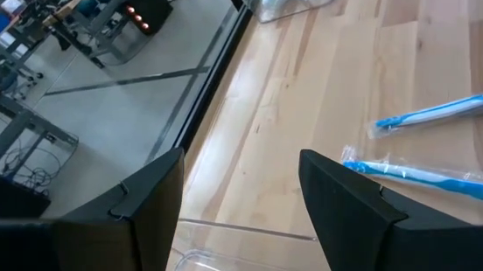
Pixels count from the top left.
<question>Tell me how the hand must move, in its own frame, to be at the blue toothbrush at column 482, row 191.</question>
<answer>right by 17.6 centimeters, then down by 6.3 centimeters, then forward by 7.3 centimeters</answer>
